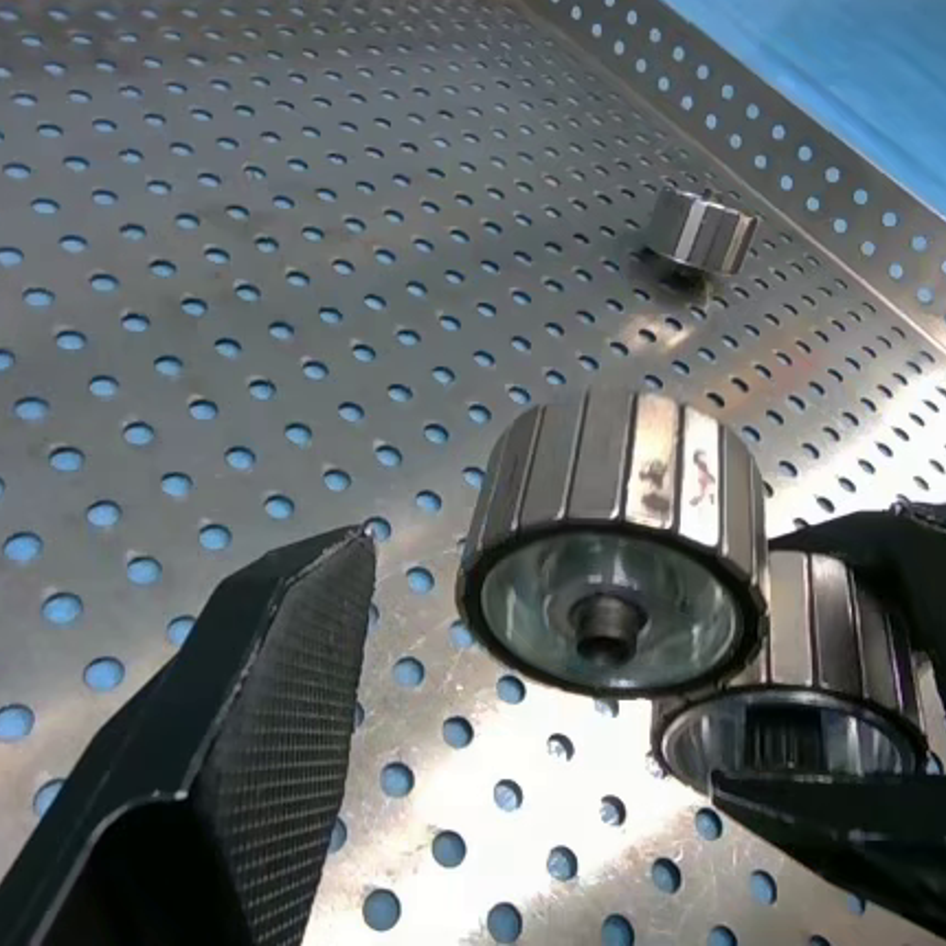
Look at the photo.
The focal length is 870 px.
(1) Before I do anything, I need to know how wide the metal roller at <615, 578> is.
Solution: 32 mm
